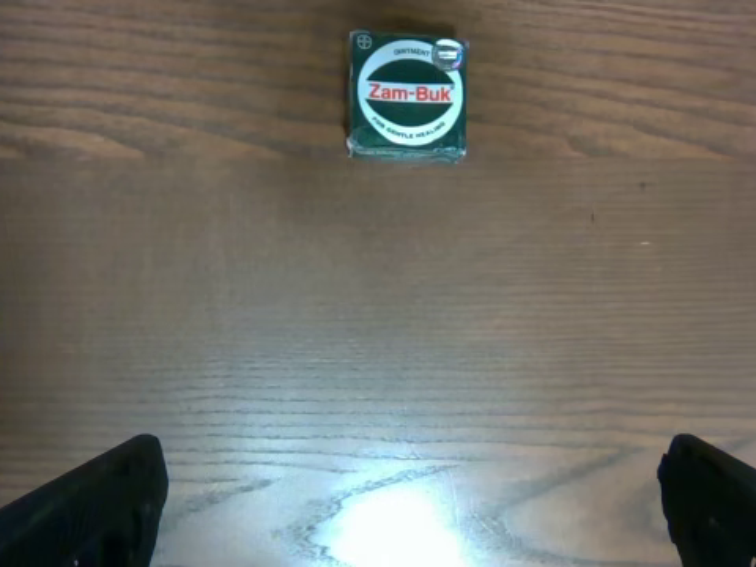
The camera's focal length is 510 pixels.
Right now, the green Zam-Buk box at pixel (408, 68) is 22.9 centimetres from the gripper tips.
